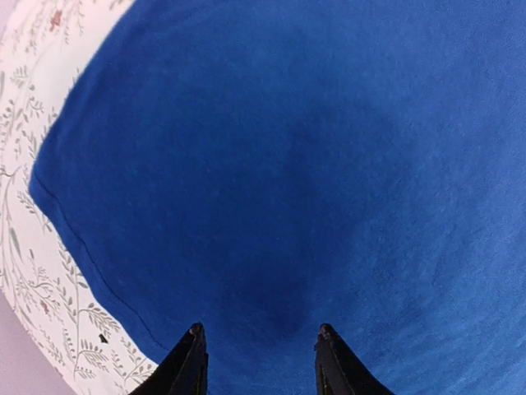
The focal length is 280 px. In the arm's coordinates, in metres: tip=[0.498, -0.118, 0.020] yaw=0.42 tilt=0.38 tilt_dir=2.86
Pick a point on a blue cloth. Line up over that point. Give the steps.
Blue cloth: at (264, 170)
Going straight down, the gripper lands at: (274, 312)
Gap right in the image: about -0.005 m
Gap up in the image: about 0.058 m
Image right, in the arm's axes = (cos(yaw), sin(yaw)) = (cos(0.42), sin(0.42)) = (0.913, 0.408)
Image up, in the arm's axes = (-sin(yaw), cos(yaw)) = (-0.408, 0.913)
Move = gap right * image right + gap up * image up = -0.005 * (0.913, 0.408) + 0.058 * (-0.408, 0.913) = (-0.028, 0.051) m
New position = tip + move = (0.498, -0.118) + (-0.028, 0.051) = (0.470, -0.067) m
Length of the move = sqrt((-0.028)^2 + 0.051^2) = 0.058 m
Lined up before the move (within 0.02 m)? 0.058 >= 0.02, so no
